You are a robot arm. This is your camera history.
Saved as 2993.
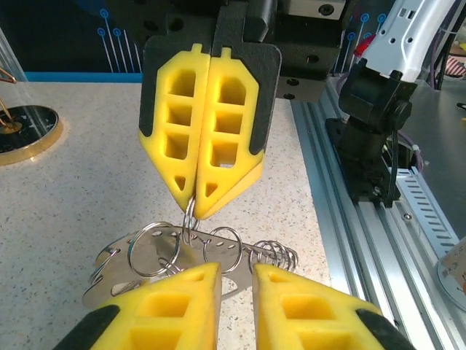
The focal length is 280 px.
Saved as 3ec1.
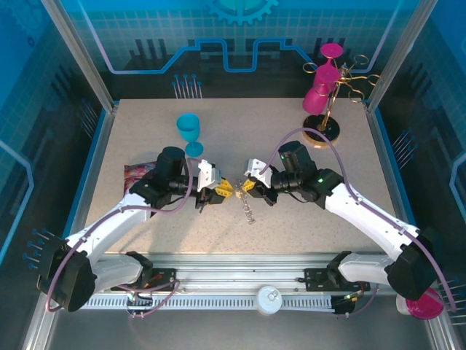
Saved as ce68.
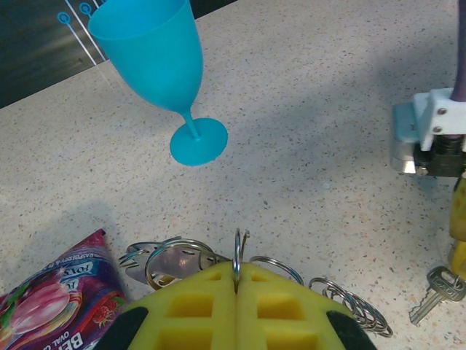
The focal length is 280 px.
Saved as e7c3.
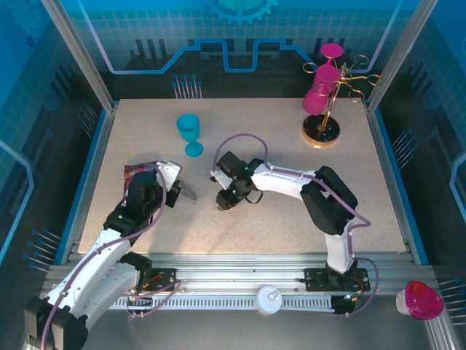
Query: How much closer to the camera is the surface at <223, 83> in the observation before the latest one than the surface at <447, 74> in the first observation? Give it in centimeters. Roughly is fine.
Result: 25 cm.
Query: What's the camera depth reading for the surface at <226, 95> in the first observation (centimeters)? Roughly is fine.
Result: Approx. 11 cm.
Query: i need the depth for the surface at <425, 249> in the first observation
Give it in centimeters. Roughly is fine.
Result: Approx. 35 cm.
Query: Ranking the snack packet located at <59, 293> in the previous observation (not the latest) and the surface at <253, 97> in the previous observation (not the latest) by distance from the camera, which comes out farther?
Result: The surface at <253, 97> in the previous observation (not the latest).
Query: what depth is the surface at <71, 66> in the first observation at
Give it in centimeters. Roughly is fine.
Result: Approx. 71 cm.
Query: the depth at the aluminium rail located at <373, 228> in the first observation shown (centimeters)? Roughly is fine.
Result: Approx. 37 cm.
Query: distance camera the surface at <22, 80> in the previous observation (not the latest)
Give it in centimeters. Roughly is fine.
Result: Approx. 49 cm.
